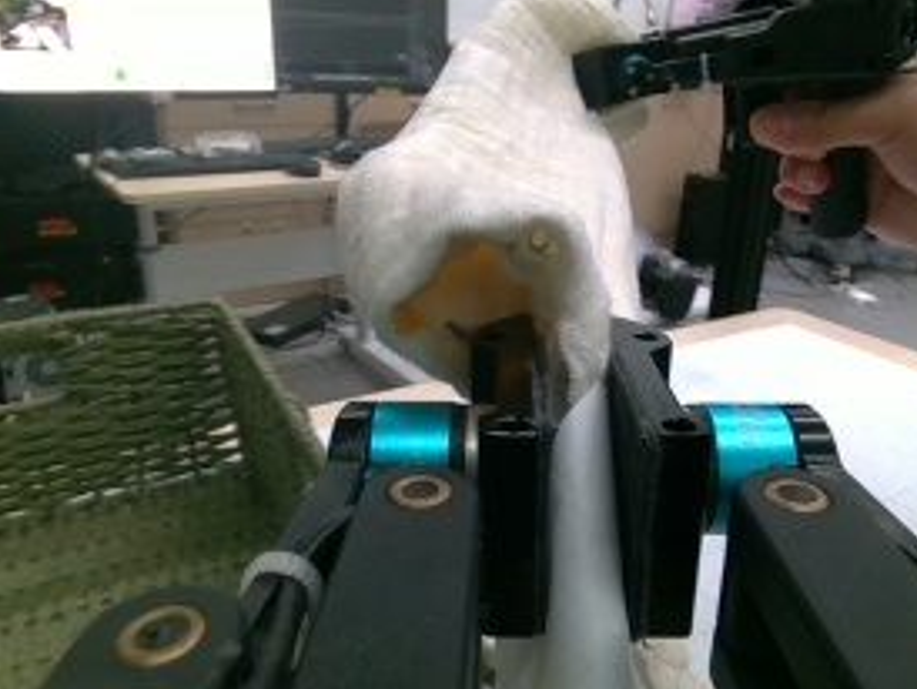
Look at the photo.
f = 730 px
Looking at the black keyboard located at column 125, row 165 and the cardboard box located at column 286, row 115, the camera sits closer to the black keyboard.
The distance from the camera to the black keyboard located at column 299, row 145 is 189 centimetres.
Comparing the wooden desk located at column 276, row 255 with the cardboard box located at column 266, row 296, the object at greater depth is the cardboard box.
